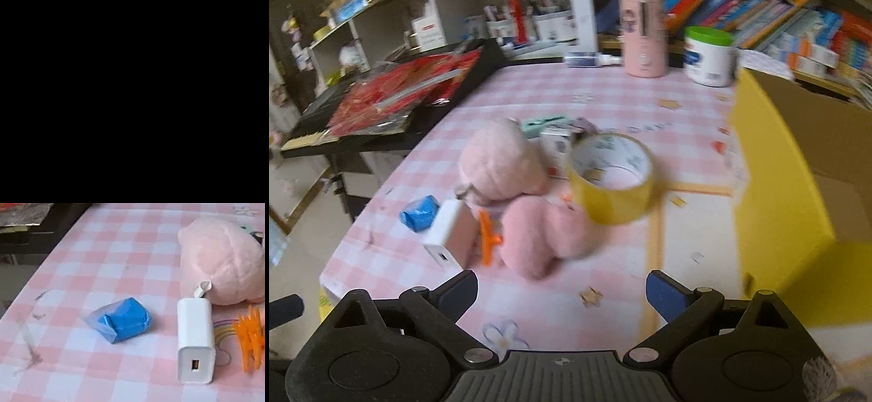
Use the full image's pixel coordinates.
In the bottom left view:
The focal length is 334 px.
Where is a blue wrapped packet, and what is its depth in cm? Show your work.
Location: (122, 319)
Edges: (95, 330), (148, 311)
Apparent span = sqrt((148 - 95)**2 + (330 - 311)**2) = 56 px
Physical span ~ 4.7 cm
Distance from the camera = focal length * physical span / apparent span = 334 * 4.7 / 56 = 28.0 cm
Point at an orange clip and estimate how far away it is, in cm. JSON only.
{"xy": [253, 342], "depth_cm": 22.4}
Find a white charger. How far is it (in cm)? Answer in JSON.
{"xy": [195, 342], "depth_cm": 21.9}
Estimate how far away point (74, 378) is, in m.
0.261
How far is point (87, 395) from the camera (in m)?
0.249
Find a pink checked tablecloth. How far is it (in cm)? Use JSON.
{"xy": [104, 398], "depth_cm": 24.5}
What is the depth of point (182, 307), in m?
0.245
